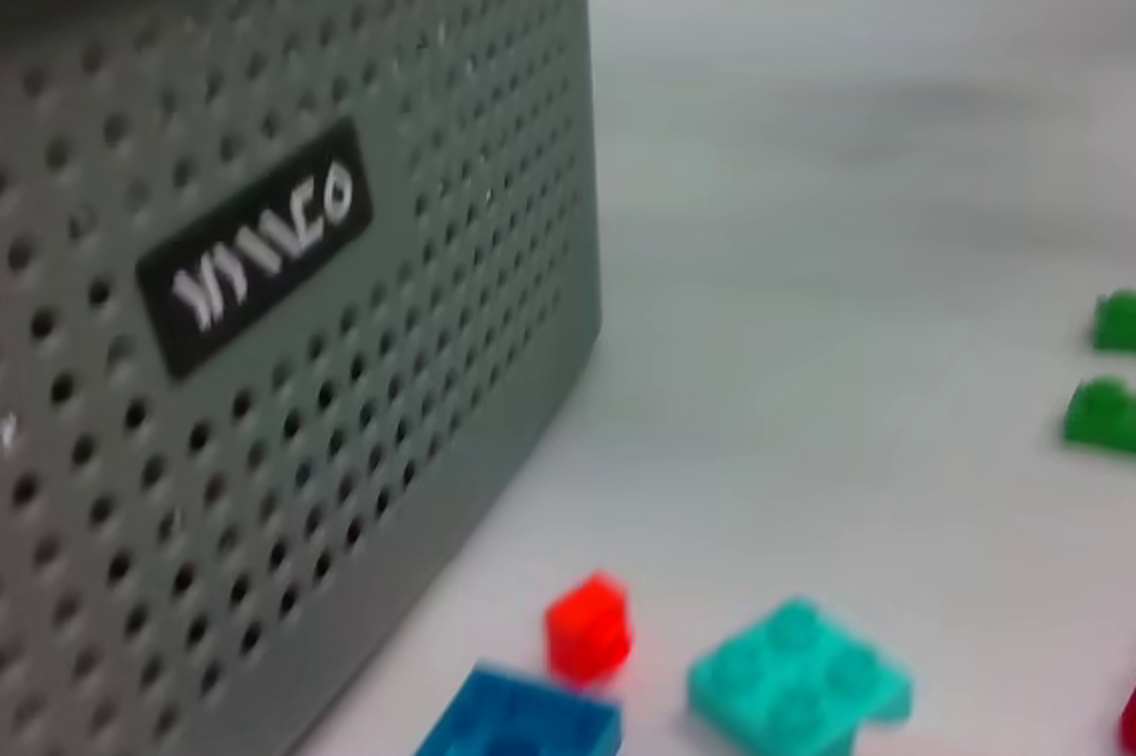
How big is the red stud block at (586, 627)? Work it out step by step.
Actual size ≈ 1.9 cm
Edge pixels: (580, 586), (594, 680)
Size in the image = √((594 − 580)² + (680 − 586)²) = 95 px
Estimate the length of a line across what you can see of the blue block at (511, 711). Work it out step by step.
Actual size ≈ 3.3 cm
Edge pixels: (445, 711), (618, 711)
Size in the image = 618 − 445 = 173 px
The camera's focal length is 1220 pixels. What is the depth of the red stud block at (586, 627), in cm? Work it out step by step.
Depth = focal length × actual size ÷ size in the image = 1220 × 1.9 ÷ 95 = 24.4 cm
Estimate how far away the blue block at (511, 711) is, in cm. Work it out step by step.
Depth = focal length × actual size ÷ size in the image = 1220 × 3.3 ÷ 173 = 23.3 cm
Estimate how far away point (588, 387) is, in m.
0.362
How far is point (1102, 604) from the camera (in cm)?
26.3
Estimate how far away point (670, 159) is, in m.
0.523
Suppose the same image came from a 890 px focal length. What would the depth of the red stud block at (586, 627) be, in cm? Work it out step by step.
Depth = focal length × actual size ÷ size in the image = 890 × 1.9 ÷ 95 = 17.8 cm
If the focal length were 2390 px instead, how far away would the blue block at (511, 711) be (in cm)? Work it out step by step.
Depth = focal length × actual size ÷ size in the image = 2390 × 3.3 ÷ 173 = 45.6 cm
